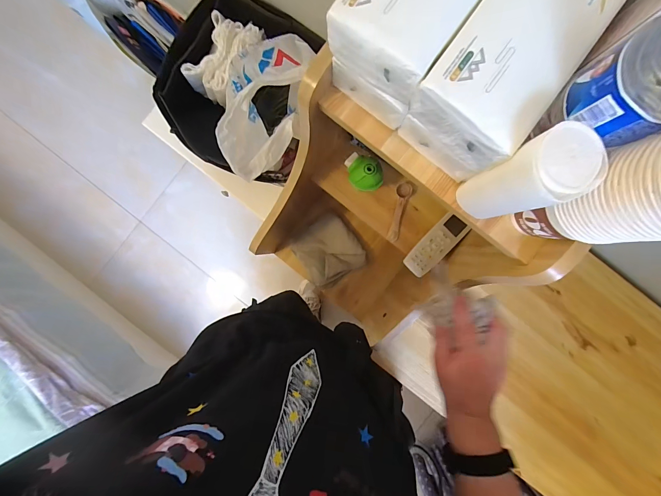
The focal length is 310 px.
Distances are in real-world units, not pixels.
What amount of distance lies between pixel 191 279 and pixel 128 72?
963 mm

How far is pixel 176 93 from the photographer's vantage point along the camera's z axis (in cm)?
72.2

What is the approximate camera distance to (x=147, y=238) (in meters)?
1.37

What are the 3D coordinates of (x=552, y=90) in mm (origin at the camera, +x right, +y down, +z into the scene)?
(171, -122, 240)

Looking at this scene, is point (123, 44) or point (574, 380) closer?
point (574, 380)

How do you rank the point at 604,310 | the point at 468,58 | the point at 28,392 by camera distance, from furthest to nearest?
the point at 28,392 → the point at 604,310 → the point at 468,58

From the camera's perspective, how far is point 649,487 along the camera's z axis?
69.3 centimetres

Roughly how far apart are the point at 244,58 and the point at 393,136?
465 millimetres

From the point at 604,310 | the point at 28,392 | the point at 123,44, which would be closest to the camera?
the point at 604,310

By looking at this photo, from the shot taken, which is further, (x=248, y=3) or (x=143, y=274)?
(x=143, y=274)

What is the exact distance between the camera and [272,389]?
30.5 centimetres

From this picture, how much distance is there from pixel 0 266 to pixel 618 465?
190.5 centimetres

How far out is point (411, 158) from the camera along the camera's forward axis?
1.149 feet

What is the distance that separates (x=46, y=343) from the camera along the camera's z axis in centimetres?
94.2

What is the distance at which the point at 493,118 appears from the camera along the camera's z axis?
23.8cm

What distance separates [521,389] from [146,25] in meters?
1.77

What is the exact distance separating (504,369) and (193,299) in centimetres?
128.4

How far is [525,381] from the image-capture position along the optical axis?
2.275 ft

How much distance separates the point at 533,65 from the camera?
0.774 ft

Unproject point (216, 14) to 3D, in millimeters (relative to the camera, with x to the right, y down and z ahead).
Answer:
(-252, -517, 688)

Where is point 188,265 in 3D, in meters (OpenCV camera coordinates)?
(-0.631, 0.076, 1.390)

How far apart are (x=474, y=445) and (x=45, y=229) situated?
1776mm
